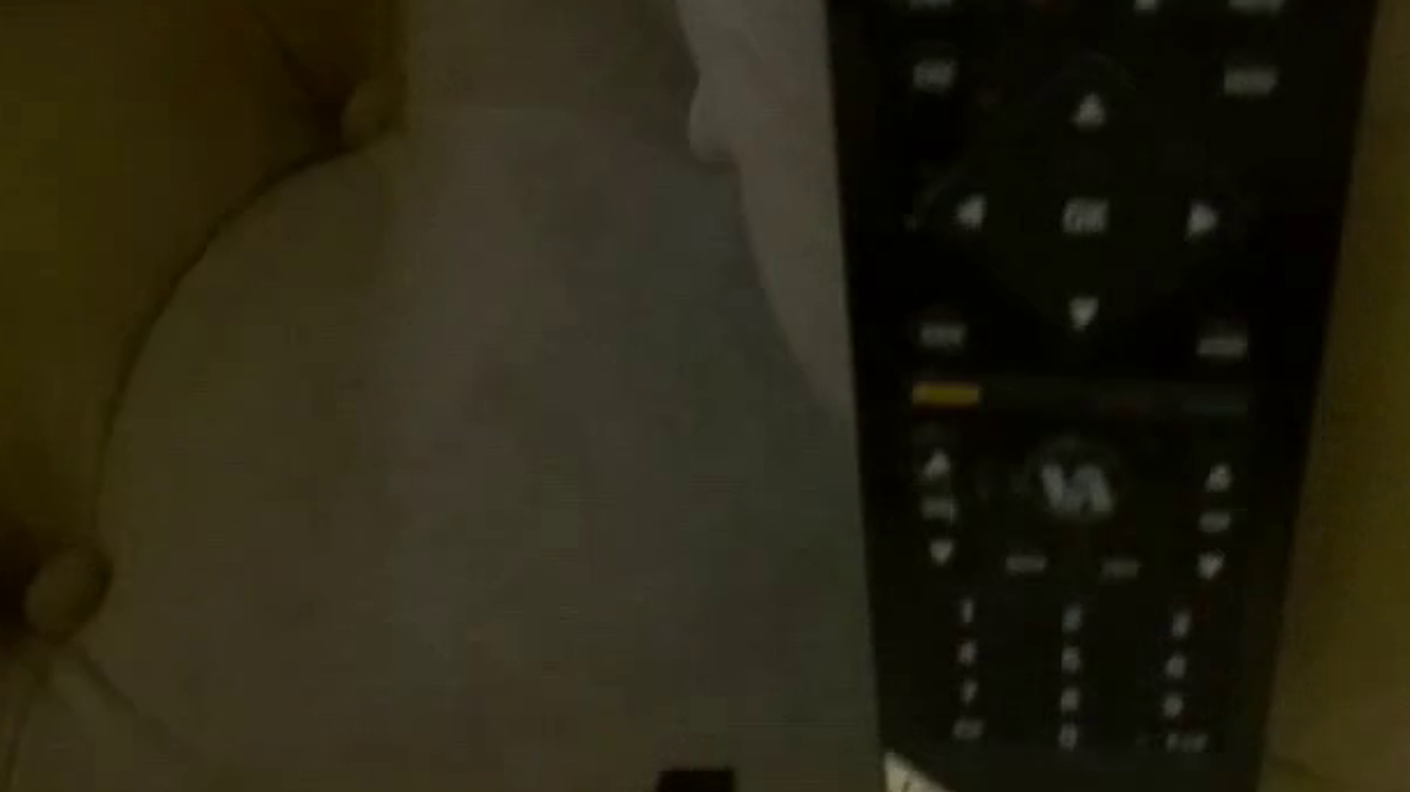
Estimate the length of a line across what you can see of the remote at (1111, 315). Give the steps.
Physical size ≈ 5.4 cm
Edge pixels: (849, 315), (1332, 315)
Size in the image = 1332 − 849 = 483 px
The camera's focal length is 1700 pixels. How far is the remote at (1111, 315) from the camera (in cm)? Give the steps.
Distance from the camera = focal length × physical size / size in the image = 1700 × 5.4 / 483 = 19.0 cm
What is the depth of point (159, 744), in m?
0.290
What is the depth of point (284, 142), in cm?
37.6
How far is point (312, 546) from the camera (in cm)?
29.3
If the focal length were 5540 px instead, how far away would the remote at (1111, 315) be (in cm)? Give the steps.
Distance from the camera = focal length × physical size / size in the image = 5540 × 5.4 / 483 = 61.9 cm
